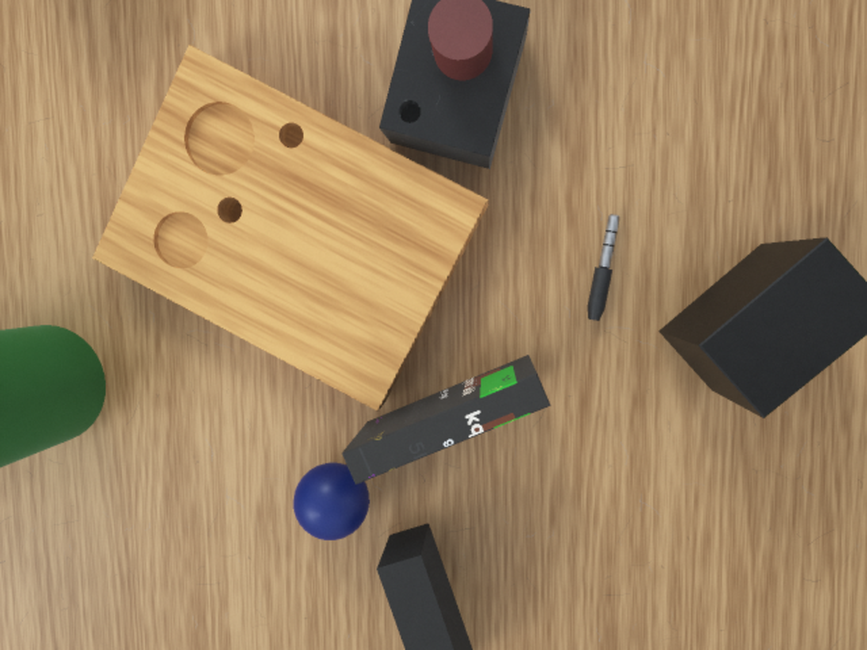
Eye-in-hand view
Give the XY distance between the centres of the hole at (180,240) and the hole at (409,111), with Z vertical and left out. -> 5.6 inches.
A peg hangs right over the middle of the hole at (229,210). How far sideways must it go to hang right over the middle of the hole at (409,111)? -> 4.4 inches.
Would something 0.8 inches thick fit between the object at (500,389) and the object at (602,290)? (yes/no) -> Yes.
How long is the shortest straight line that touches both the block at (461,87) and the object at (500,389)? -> 4.2 inches.
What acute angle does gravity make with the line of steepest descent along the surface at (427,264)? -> 90°.
